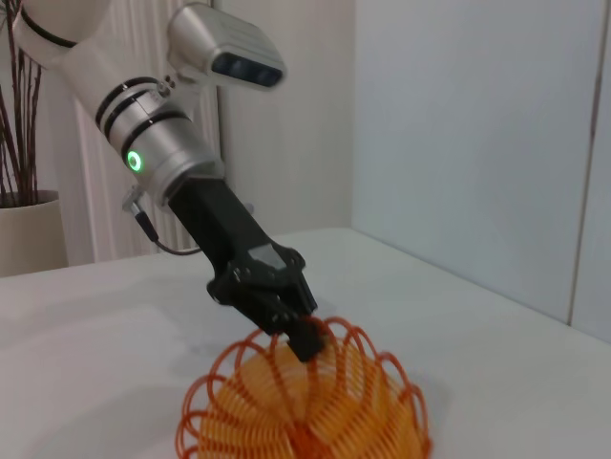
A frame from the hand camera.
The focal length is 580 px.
What's the camera depth reading for pixel (115, 223)?
about 1468 mm

Along the viewing direction, how far away is pixel (549, 377)?
about 452 mm

In this picture, how far from the camera is pixel (525, 196)?
about 566 mm

How far away from the viewer does pixel (2, 211) sit?
about 1665 mm

Guess how far pixel (535, 162) is from the lens.
about 549 mm

From this vantage point, how far off is pixel (429, 54)?
about 669 mm

Tell me if pixel (272, 418) is beyond 200 mm from the camera. Write 1 for yes and 0 for no.
1

